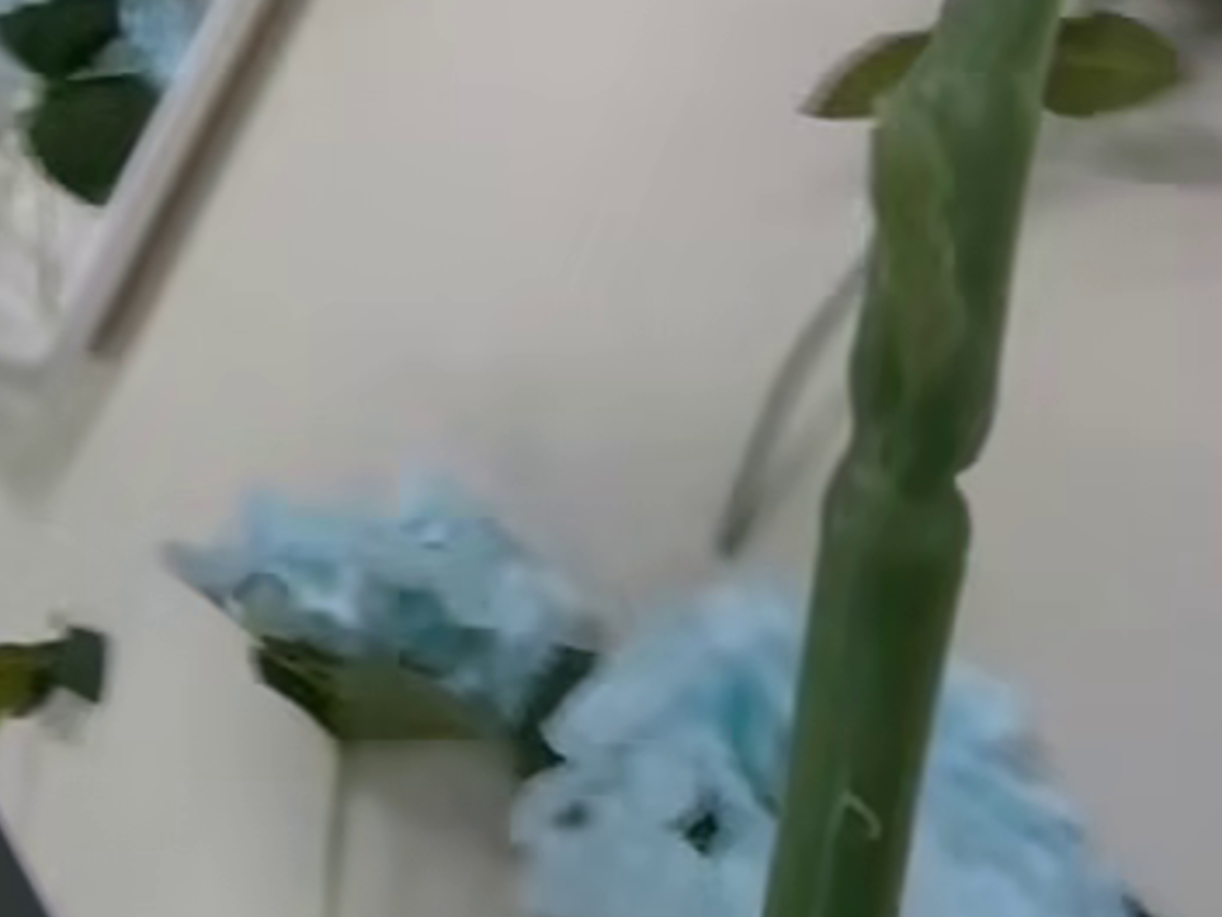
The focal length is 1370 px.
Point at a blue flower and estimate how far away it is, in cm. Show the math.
Pixel: (435, 578)
Edge pixels: (242, 520), (589, 641)
Apparent size = sqrt((589 - 242)^2 + (641 - 520)^2) = 367 px
True size ≈ 12.9 cm
Distance from the camera = focal length * true size / apparent size = 1370 * 12.9 / 367 = 48.2 cm
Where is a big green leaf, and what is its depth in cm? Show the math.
Pixel: (1102, 60)
Edge pixels: (1112, 12), (1112, 109)
Apparent size = 109 - 12 = 97 px
True size ≈ 2.9 cm
Distance from the camera = focal length * true size / apparent size = 1370 * 2.9 / 97 = 41.0 cm
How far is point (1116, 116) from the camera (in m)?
0.432
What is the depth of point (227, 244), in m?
0.779
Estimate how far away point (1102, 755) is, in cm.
36.1
